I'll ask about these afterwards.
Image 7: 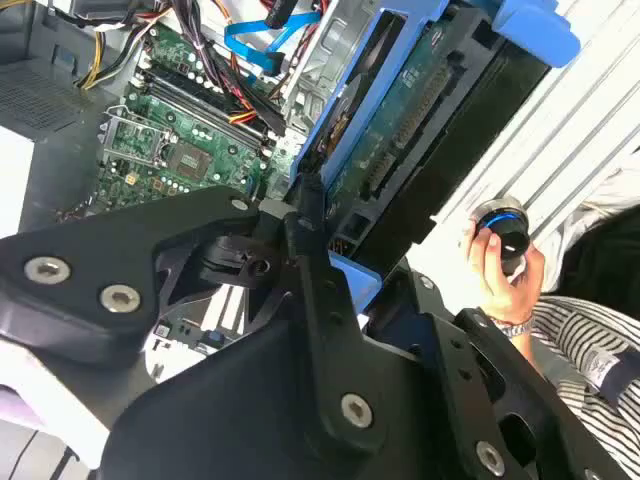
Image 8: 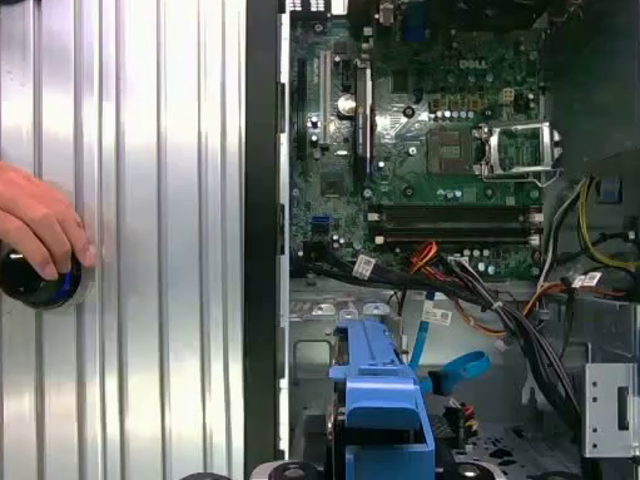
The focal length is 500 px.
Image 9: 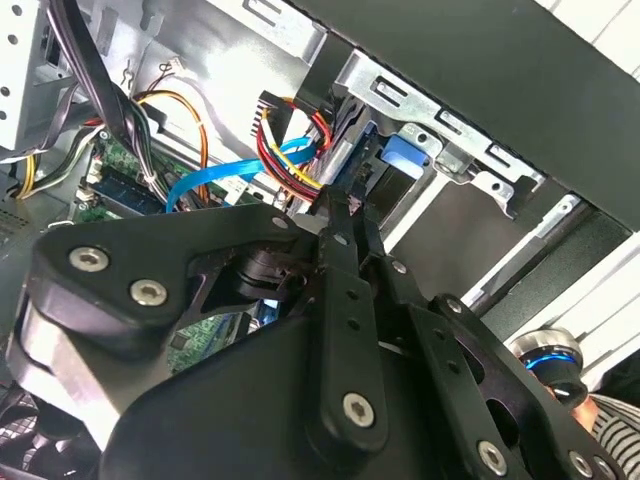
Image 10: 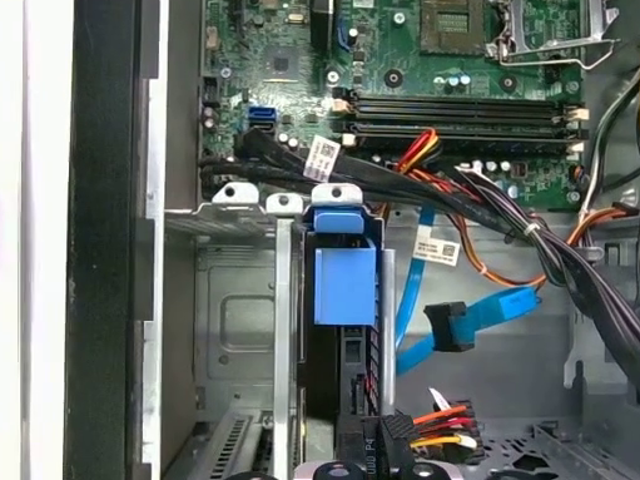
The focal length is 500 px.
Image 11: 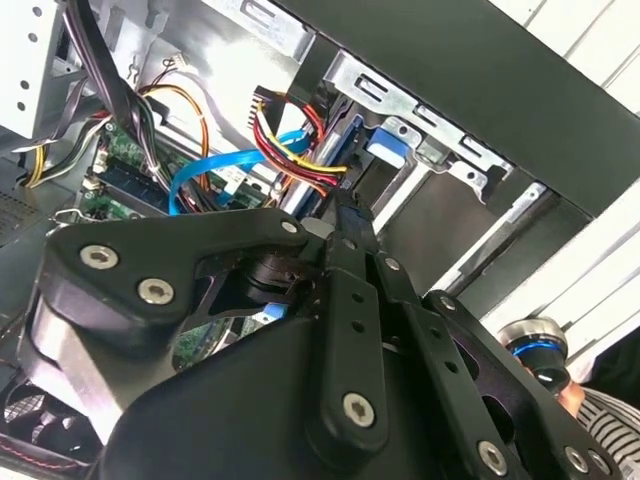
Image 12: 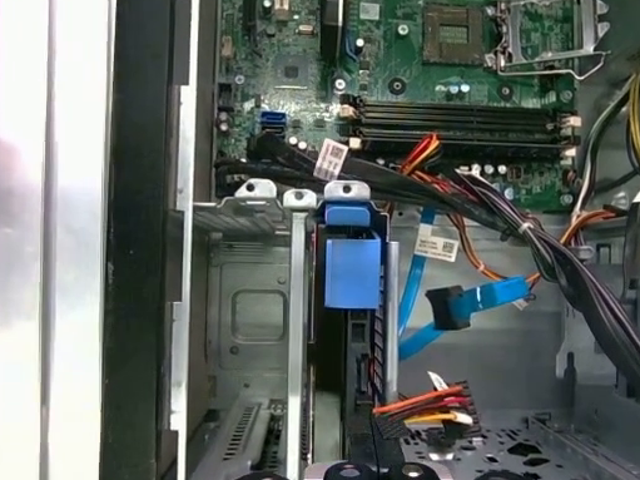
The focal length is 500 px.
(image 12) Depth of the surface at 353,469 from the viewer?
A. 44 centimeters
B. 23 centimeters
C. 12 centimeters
C
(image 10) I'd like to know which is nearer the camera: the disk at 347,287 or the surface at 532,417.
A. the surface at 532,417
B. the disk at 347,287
B
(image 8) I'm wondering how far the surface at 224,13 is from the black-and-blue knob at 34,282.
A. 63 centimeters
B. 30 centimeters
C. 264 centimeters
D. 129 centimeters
B
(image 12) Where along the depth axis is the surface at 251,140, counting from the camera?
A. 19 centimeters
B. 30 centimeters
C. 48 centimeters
B
